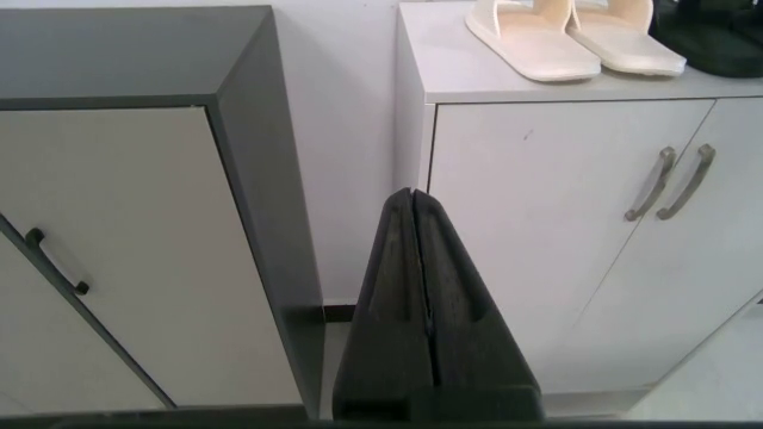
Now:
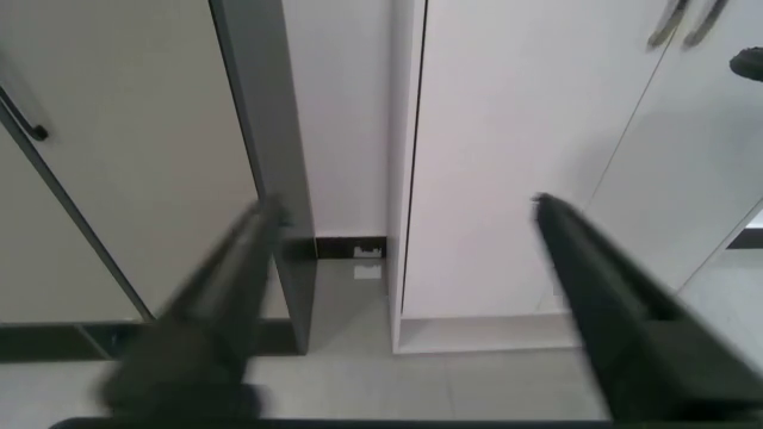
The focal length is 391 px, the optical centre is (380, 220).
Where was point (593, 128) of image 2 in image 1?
[579, 270]
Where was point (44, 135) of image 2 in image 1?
[86, 290]
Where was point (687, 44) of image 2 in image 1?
[660, 218]
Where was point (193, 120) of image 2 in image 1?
[219, 275]
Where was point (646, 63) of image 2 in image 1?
[625, 229]
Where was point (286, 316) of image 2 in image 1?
[300, 401]
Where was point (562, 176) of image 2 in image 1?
[552, 302]
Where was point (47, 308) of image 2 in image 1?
[78, 402]
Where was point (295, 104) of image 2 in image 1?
[304, 204]
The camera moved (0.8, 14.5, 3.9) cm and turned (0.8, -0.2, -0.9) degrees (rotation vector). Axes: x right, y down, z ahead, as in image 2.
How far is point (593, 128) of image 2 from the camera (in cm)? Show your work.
In image 1: (579, 270)
Lens distortion: small
Corrected for the turn = (579, 270) rotated by (-0.8, 0.2, 0.9) degrees = (580, 279)
Parallax in y = 279 - 128 = 151 px
Pixels from centre = 279 - 220 = 59 px
Depth = (focal length * move down - pixels from centre * move ahead) / parallax = (391 * 14.5 - 59 * 3.9) / 151 = (5669.5 - 230.1) / 151 = 5439.4 / 151 = 36.0 cm
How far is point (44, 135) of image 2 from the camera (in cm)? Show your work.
In image 1: (86, 290)
Lens distortion: small
Corrected for the turn = (86, 290) rotated by (-0.8, 0.2, 0.9) degrees = (86, 291)
Parallax in y = 291 - 135 = 156 px
Pixels from centre = 291 - 220 = 71 px
Depth = (focal length * move down - pixels from centre * move ahead) / parallax = (391 * 14.5 - 71 * 3.9) / 156 = (5669.5 - 276.9) / 156 = 5392.6 / 156 = 34.6 cm
